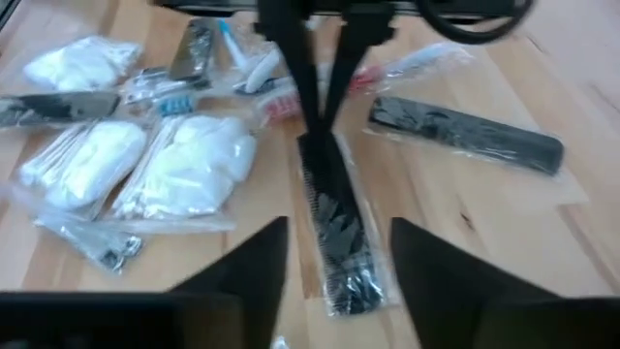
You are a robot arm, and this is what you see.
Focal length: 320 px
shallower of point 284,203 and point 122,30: point 284,203
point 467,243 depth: 18.0 centimeters
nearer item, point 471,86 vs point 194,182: point 194,182
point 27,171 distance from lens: 22.8 centimeters
